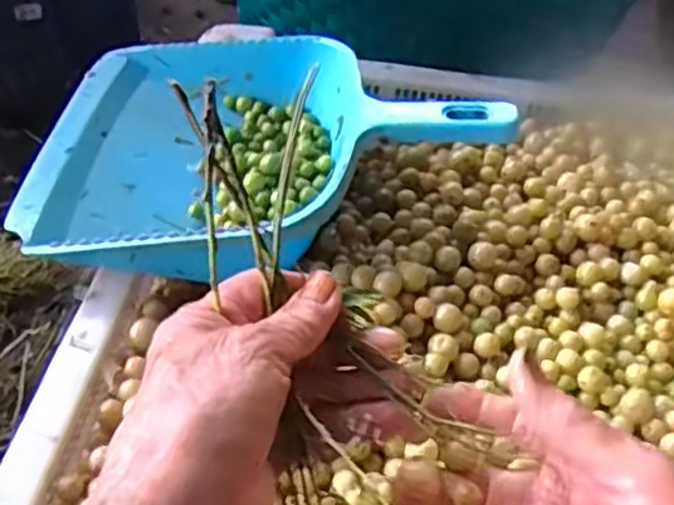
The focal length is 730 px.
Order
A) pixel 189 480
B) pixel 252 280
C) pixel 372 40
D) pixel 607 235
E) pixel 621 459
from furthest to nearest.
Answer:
pixel 372 40, pixel 607 235, pixel 252 280, pixel 621 459, pixel 189 480

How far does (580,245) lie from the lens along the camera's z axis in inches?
20.74

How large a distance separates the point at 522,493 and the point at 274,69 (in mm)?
393

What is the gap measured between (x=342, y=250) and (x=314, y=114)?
12.7 centimetres

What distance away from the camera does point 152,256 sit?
0.456 metres

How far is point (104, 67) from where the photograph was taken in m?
0.573

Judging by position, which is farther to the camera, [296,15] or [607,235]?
[296,15]

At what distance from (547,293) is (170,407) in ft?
1.079

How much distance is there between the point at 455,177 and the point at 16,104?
713 mm

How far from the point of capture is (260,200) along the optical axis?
51.9 cm

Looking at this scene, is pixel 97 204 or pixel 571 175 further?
pixel 571 175

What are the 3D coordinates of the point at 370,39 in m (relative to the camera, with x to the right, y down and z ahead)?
(0.034, -0.220, 0.754)

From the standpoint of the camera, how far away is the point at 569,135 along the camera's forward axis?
60.6 cm

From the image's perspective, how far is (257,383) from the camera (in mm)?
247

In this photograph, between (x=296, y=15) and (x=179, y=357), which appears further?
(x=296, y=15)

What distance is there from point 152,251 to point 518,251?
9.84 inches

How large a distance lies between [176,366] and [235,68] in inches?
15.21

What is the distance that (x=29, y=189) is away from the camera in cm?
48.9

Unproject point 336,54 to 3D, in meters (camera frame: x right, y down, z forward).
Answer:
(0.000, -0.148, 0.548)

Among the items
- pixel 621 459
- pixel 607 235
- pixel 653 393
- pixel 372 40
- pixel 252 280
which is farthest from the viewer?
pixel 372 40

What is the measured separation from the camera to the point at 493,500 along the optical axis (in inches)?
12.07

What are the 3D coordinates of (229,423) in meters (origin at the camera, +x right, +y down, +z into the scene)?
(-0.034, 0.055, 0.234)

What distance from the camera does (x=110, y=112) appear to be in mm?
547
